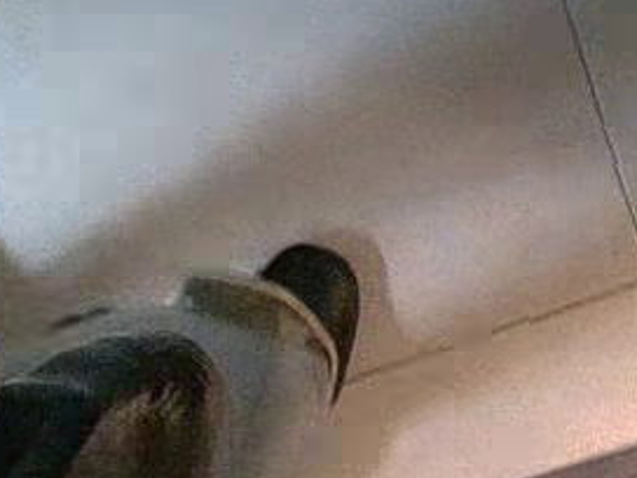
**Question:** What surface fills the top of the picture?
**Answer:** a pale floor

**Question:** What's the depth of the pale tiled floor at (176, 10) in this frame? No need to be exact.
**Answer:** ~63 cm

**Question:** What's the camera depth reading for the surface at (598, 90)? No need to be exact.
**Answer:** ~59 cm

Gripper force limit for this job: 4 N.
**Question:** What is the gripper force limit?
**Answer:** 4 N

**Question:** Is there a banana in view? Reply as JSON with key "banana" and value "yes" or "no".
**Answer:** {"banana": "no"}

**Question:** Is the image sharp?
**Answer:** No, it is blurry and grainy.

